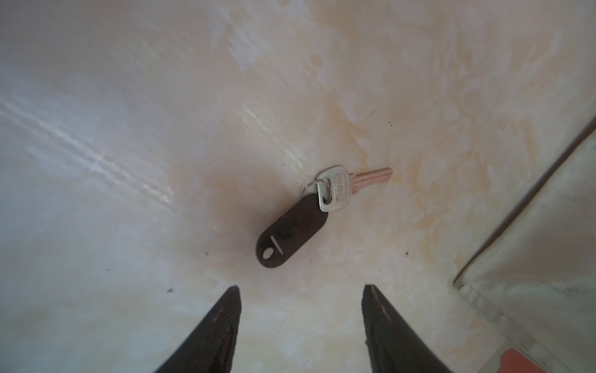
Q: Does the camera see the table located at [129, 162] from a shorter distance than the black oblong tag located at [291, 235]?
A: yes
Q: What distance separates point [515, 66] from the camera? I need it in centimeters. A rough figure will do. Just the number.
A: 14
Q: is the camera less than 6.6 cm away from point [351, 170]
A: no
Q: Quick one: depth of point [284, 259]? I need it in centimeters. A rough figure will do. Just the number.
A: 12
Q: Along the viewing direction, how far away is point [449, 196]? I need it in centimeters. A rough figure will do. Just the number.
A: 16
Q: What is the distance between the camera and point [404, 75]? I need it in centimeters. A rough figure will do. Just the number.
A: 12
